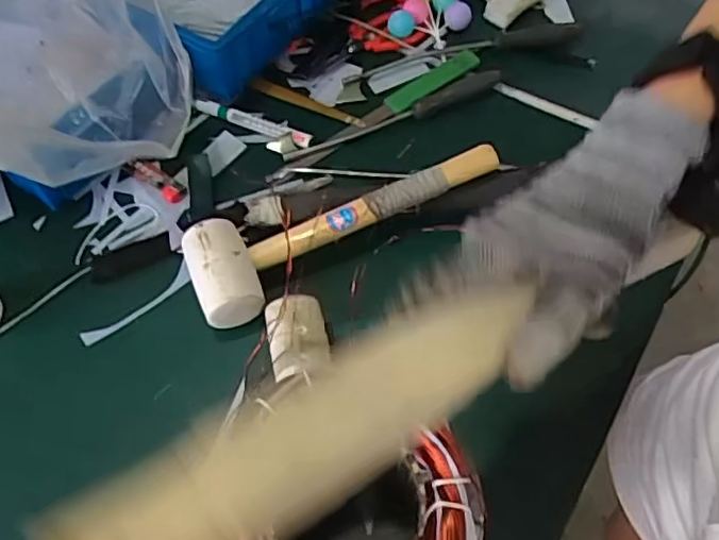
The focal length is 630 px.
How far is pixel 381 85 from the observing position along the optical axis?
0.69 metres

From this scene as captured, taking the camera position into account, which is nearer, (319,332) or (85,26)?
(319,332)

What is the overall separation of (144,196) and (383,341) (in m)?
0.43

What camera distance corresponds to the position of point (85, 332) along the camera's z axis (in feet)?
1.82

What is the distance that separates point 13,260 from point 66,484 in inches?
9.17

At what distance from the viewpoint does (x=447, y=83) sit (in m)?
0.68

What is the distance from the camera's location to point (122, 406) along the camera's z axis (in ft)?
1.75

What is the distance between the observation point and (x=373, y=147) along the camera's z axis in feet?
2.12

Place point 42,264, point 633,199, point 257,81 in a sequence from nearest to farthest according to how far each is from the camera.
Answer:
point 633,199 < point 42,264 < point 257,81

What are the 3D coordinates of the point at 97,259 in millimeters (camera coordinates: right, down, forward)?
(-245, -9, 588)

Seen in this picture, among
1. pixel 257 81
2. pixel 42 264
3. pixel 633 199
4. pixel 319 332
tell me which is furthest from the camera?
pixel 257 81

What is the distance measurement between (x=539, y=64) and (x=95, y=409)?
574 mm

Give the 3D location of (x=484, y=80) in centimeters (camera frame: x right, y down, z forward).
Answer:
(13.5, -20.4, 67.8)

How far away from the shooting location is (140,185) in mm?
633

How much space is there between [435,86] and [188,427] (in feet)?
1.41

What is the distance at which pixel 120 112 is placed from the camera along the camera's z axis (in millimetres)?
561

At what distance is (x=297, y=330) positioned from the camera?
0.50 metres

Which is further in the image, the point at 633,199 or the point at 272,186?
the point at 272,186

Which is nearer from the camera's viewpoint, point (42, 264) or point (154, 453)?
point (154, 453)

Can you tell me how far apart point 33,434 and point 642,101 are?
0.50m

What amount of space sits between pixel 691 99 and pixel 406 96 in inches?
16.29

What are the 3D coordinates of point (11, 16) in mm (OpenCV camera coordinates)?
(-351, -255, 634)

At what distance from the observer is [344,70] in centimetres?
69.7
